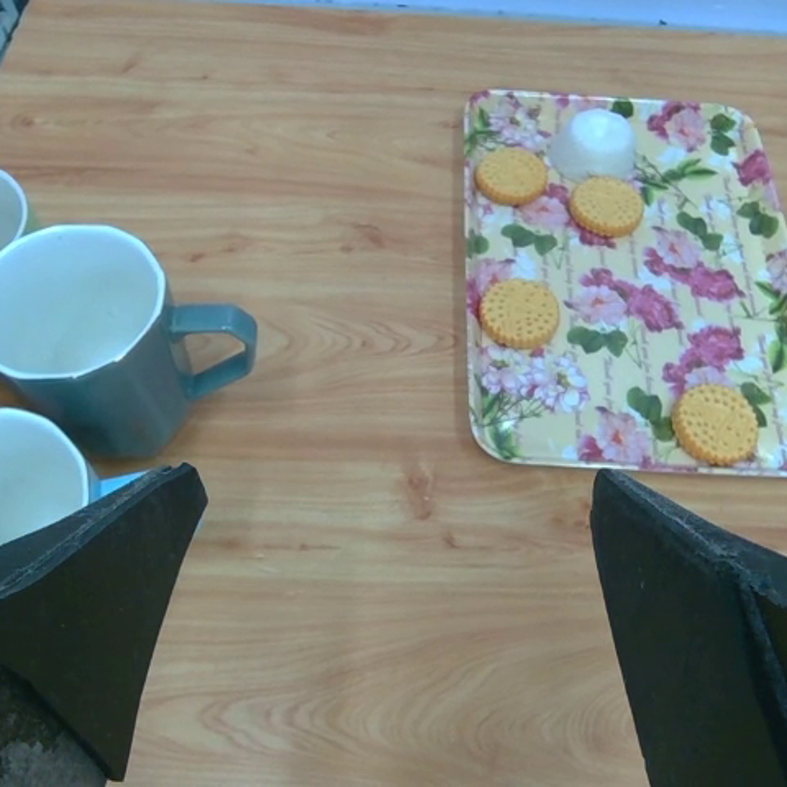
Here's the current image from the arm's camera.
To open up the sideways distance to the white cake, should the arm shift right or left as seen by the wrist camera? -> left
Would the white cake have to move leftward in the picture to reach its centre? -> yes
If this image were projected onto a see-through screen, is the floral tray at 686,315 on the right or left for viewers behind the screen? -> left
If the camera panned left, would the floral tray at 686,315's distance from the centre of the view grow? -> yes
